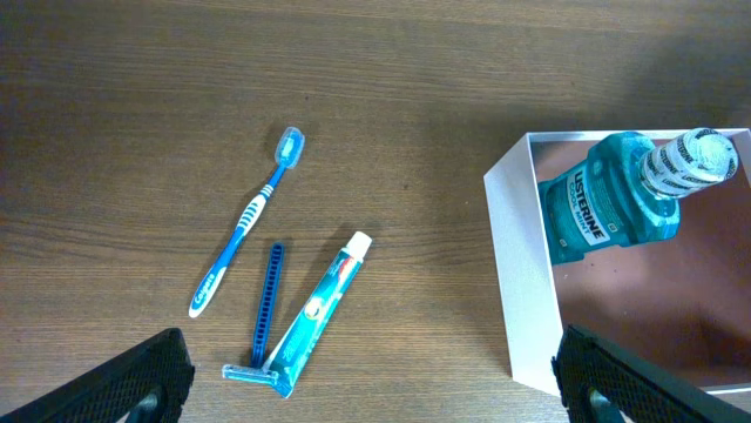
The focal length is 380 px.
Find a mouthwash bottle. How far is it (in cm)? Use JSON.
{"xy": [608, 201], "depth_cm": 24.9}
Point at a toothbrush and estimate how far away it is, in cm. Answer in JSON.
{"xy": [290, 146], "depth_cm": 34.8}
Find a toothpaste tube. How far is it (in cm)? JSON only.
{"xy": [279, 371], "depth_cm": 30.4}
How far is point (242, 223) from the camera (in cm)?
33.5
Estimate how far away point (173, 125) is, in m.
0.369
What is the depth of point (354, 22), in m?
0.421
